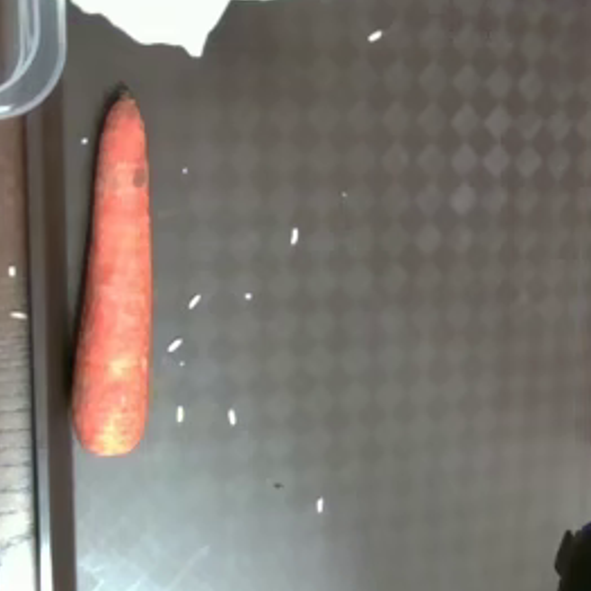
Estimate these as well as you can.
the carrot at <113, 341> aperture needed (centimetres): 2.4
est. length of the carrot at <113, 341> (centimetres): 14.0
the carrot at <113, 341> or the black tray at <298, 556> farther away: black tray
